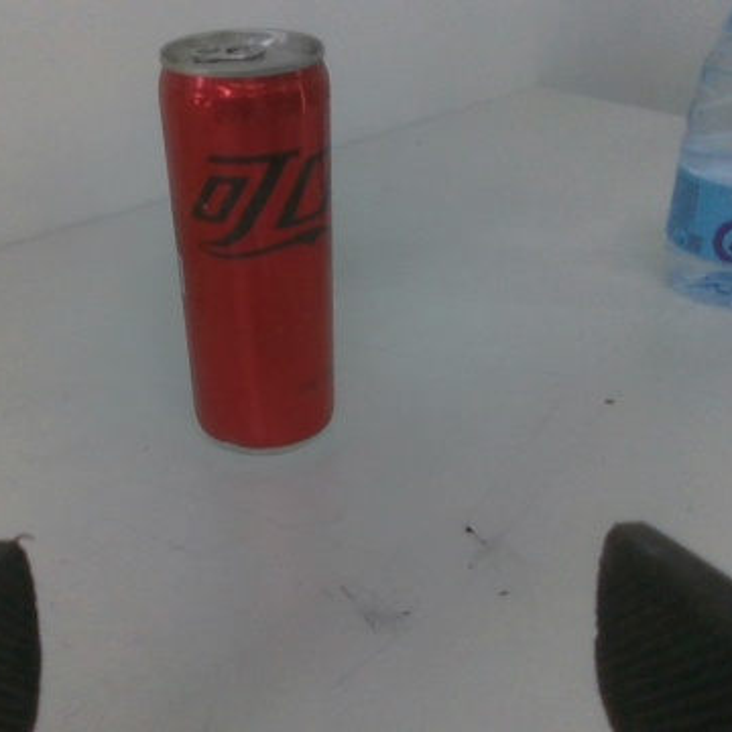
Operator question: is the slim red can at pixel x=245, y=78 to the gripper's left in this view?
yes
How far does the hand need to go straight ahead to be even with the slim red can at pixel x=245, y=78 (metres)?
around 0.190 m
